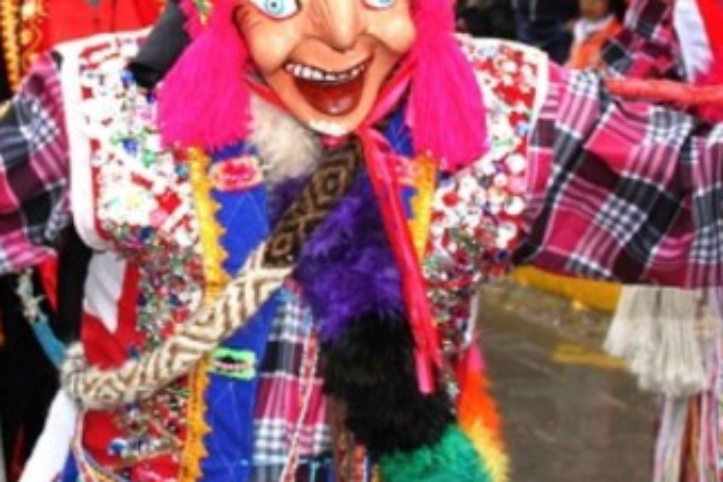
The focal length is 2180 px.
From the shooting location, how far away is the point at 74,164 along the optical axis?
2.79 metres

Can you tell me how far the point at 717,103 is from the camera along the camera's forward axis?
120 inches

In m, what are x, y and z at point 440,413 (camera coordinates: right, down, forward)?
(0.10, 0.22, 2.81)

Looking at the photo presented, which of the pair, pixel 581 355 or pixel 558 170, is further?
pixel 581 355

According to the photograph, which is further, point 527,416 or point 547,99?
point 527,416

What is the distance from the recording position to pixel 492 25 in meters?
12.0

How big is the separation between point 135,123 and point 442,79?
0.40 m

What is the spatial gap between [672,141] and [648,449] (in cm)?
445

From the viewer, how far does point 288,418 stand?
279 cm

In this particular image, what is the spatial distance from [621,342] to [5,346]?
1457 millimetres

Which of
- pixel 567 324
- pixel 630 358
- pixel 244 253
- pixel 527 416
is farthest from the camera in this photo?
pixel 567 324

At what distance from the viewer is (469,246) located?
283 cm

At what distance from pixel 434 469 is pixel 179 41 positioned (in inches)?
25.9

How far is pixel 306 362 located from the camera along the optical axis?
9.16ft

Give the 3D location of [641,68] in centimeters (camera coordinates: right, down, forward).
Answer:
(56, -35, 436)

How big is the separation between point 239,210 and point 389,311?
0.24 meters

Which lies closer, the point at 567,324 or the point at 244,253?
the point at 244,253

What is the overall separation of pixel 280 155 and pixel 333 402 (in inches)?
12.8

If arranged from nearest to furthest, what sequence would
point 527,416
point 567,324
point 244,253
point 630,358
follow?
point 244,253 < point 630,358 < point 527,416 < point 567,324

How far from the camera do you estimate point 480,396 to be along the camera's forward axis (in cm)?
305

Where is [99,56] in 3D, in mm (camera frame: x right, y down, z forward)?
(-346, -243, 2878)

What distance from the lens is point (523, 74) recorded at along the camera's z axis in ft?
9.57

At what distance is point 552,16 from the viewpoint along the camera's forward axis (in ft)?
36.6
